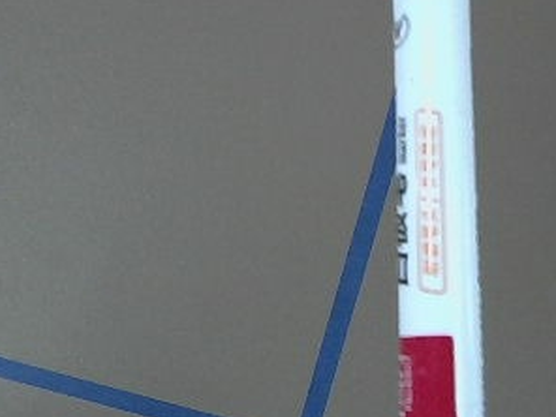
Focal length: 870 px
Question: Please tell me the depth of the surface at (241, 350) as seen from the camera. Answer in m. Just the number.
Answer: 0.428

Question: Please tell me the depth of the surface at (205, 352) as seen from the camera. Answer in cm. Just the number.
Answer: 43.1

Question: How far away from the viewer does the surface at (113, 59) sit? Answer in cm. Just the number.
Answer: 39.8

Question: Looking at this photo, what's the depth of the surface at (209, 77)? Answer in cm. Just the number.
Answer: 39.4

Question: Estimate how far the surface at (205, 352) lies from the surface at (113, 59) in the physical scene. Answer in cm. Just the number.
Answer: 14.5

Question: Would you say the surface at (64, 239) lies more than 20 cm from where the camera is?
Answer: yes

